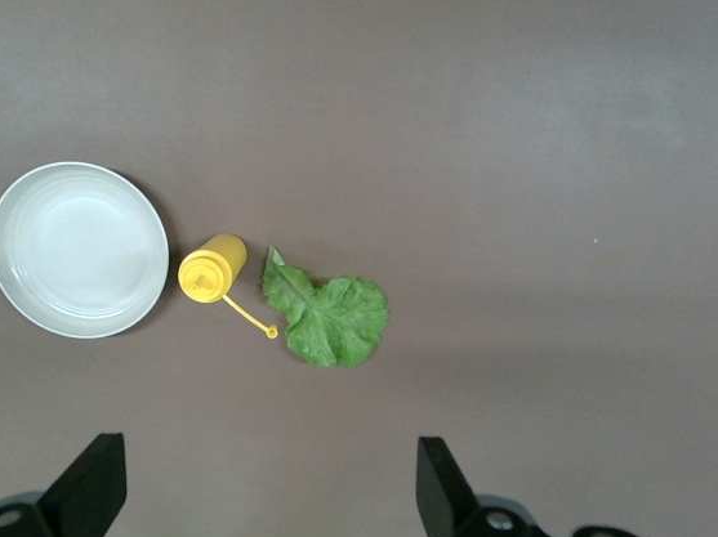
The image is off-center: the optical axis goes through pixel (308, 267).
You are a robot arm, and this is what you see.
Question: Estimate the position of the yellow squeeze bottle with respect to the gripper's fingertips: three numbers x, y, z in cm, camera axes x right, y down, z forward.
Answer: -7.3, -5.7, 26.0

Question: Position of the green lettuce leaf w.r.t. the fingertips, camera axes x right, y down, z forward, in cm.
Answer: 4.5, -0.2, 41.0

